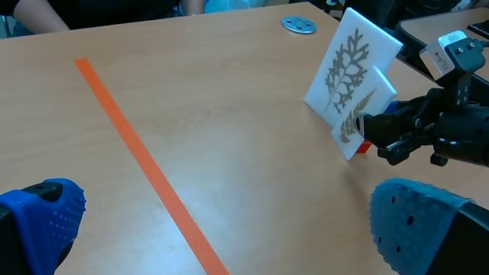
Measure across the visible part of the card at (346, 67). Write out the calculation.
Actual span ≈ 14.4 cm
Edge pixels: (316, 111), (376, 25)
Apparent span = √((376 - 316)² + (111 - 25)²) = 105 px
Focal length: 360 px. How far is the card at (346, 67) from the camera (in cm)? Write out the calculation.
Depth = focal length × actual span / apparent span = 360 × 14.4 / 105 = 49.4 cm
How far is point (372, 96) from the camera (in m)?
0.443
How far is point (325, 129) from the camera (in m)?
0.523
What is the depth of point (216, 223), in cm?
38.8
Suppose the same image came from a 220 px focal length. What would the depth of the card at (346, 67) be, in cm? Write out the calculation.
Depth = focal length × actual span / apparent span = 220 × 14.4 / 105 = 30.2 cm
